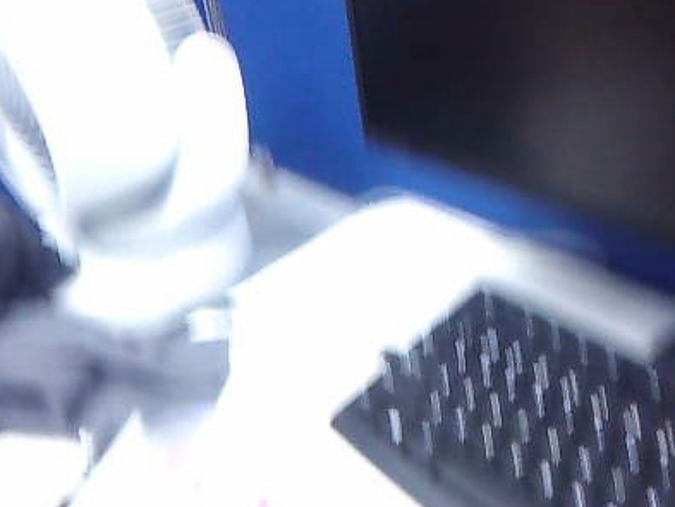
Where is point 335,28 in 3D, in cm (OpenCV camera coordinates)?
(-0.1, -19.5, 68.1)

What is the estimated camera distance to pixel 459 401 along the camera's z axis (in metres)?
0.440

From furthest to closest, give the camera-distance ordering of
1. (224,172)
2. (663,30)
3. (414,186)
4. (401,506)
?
(414,186), (224,172), (401,506), (663,30)

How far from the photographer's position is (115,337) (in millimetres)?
520

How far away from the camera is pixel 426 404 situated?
0.445 meters

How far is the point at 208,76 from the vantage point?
554mm

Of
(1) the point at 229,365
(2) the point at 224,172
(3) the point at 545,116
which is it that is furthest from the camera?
(2) the point at 224,172

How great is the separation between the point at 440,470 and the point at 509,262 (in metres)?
0.223

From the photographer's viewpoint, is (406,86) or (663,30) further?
(406,86)

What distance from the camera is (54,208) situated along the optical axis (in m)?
0.601

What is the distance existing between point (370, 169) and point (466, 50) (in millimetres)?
351

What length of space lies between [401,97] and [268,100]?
1.283 feet

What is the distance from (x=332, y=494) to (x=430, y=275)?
0.680 feet

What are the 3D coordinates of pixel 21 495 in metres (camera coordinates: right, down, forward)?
(-0.182, 0.140, 0.455)

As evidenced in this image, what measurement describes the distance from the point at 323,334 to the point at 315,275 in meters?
0.073

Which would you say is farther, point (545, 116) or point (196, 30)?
point (196, 30)

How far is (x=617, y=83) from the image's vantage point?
339 mm

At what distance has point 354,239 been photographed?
0.638 meters

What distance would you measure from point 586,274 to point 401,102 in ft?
0.707

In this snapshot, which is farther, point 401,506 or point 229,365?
point 229,365

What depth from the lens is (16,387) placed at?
478 millimetres

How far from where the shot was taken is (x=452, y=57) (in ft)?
1.313

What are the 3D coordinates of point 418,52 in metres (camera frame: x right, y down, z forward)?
(0.043, -0.107, 0.415)
